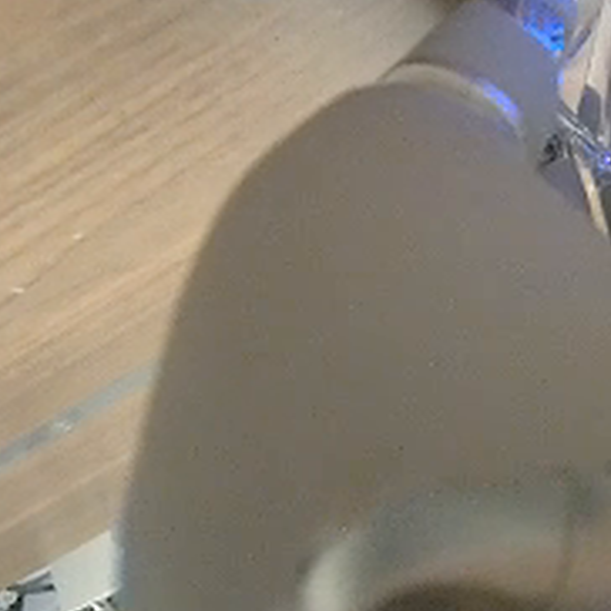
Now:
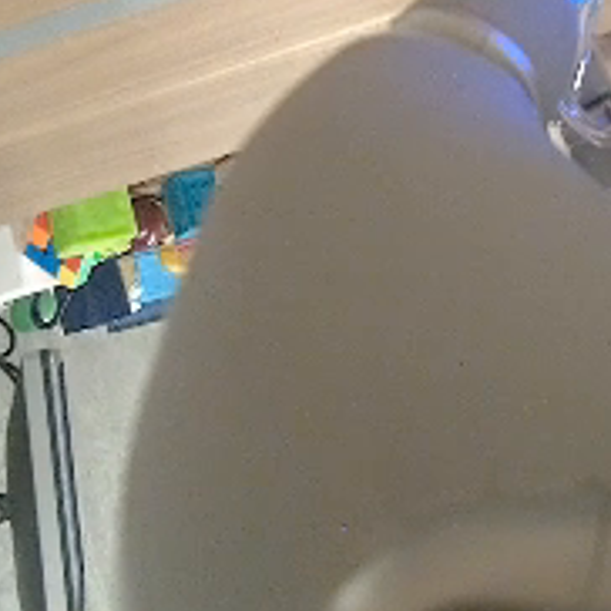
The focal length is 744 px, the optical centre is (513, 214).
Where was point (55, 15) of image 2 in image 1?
[121, 380]
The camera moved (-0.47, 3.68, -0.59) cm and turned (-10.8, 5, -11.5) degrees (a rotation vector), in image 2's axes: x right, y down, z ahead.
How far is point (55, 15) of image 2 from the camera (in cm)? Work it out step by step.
In image 1: (121, 380)
Lens distortion: small, but non-square pixels can throw off triangulation
Depth by eye ≈ 24.8 cm
